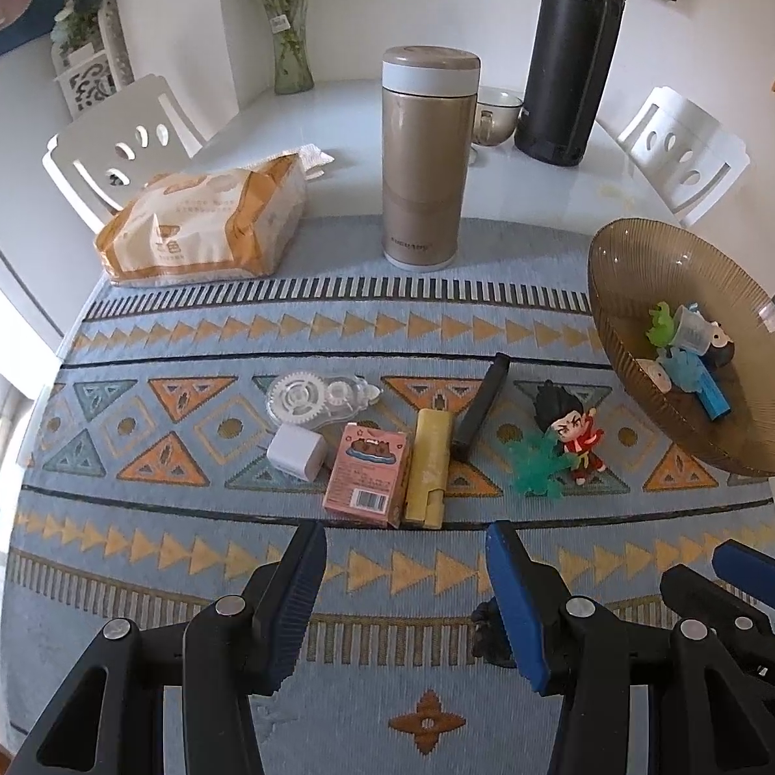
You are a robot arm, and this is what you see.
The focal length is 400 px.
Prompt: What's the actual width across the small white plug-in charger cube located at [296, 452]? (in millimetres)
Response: 34 mm.

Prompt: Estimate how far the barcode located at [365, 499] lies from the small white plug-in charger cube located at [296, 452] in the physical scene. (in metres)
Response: 0.050 m.

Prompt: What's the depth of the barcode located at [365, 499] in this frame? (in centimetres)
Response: 23.1 cm.

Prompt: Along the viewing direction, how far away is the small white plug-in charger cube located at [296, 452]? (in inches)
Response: 9.3 in.

